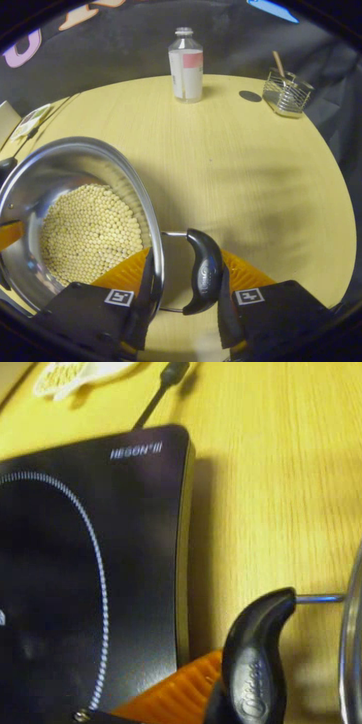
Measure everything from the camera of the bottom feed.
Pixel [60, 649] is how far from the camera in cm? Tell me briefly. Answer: 15.2cm or so.
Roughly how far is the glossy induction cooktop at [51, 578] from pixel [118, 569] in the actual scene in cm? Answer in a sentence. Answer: It's about 4.3cm.
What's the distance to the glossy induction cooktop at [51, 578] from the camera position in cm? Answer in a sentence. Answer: Its depth is about 16.9cm.
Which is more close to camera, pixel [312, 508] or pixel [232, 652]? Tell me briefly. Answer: Pixel [232, 652], I think.
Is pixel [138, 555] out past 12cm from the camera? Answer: yes
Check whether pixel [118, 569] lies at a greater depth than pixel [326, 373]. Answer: no
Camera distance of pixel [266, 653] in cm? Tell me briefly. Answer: About 10.7cm from the camera.
